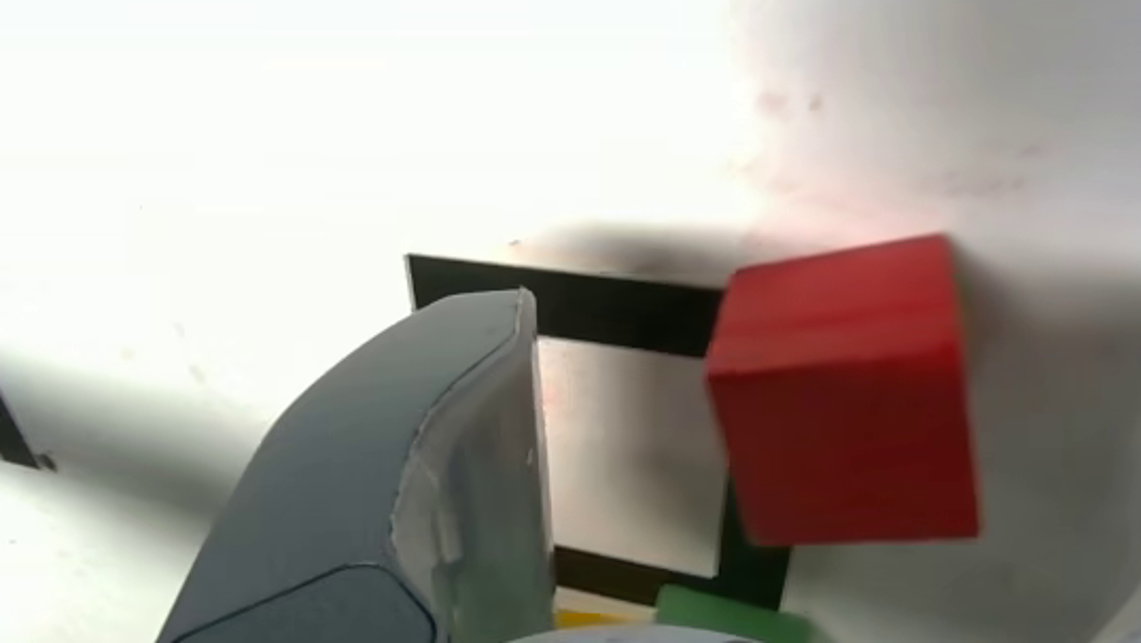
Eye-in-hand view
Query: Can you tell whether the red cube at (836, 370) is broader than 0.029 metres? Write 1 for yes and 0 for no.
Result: 1
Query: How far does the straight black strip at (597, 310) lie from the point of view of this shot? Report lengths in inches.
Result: 7.4 inches.
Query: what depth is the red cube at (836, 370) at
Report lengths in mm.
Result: 133 millimetres.
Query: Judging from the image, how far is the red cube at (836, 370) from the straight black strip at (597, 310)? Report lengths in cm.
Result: 6.6 centimetres.
